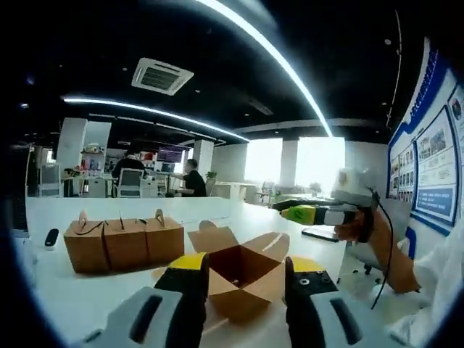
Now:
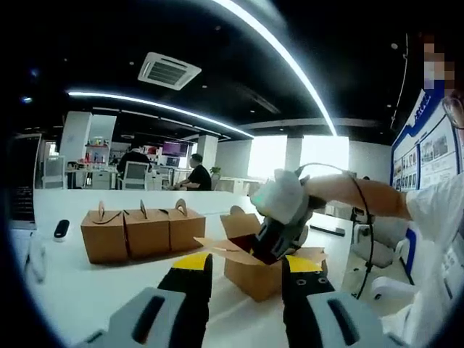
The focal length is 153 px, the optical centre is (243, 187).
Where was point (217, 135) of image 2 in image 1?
[212, 139]
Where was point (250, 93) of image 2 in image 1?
[243, 96]
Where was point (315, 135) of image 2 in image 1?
[311, 137]
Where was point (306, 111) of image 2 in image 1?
[300, 112]
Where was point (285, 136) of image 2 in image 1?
[280, 139]
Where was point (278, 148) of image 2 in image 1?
[273, 151]
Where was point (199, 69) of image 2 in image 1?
[192, 74]
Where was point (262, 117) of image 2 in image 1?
[256, 120]
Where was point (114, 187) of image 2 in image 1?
[110, 194]
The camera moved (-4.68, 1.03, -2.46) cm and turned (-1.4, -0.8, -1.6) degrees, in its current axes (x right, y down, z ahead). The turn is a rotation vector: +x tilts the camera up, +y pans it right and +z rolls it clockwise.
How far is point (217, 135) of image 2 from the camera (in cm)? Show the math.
Same point in image 1: (212, 139)
Lens distortion: small
Corrected for the turn = (212, 139) rotated by (1.4, 0.8, 1.6) degrees = (215, 134)
Parallax in x = 215 - 217 = -2 px, too small to triangulate
Estimated depth: about 575.5 cm
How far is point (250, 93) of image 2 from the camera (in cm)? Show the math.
Same point in image 1: (243, 96)
Lens distortion: too large to triangulate
Estimated depth: about 288.8 cm
